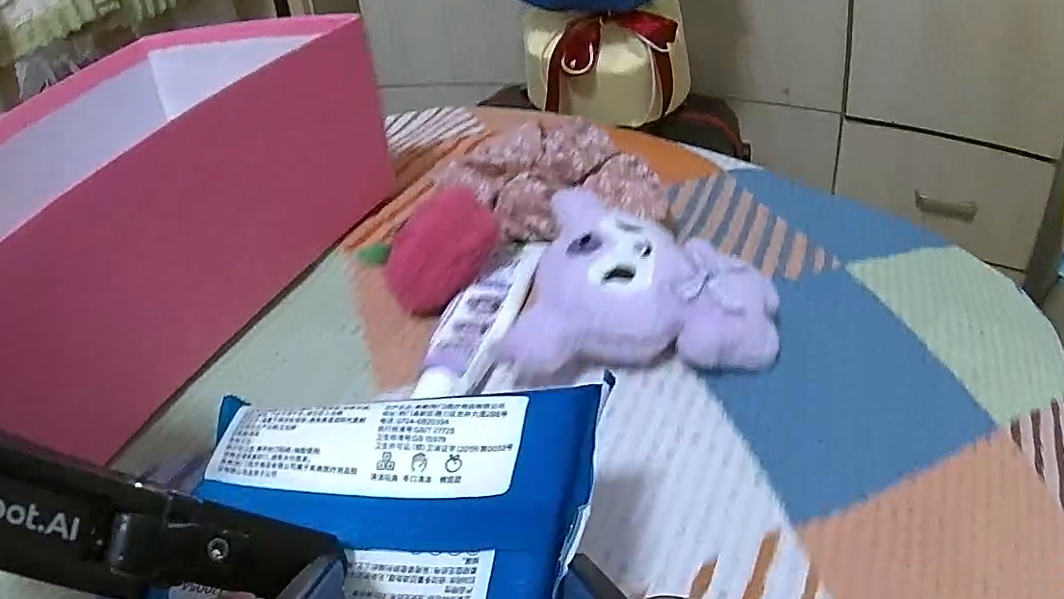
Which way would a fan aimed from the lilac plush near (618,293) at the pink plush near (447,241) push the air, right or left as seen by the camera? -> Left
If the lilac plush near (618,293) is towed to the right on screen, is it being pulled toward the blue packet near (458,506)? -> No
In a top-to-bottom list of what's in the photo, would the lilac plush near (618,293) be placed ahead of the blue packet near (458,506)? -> Yes
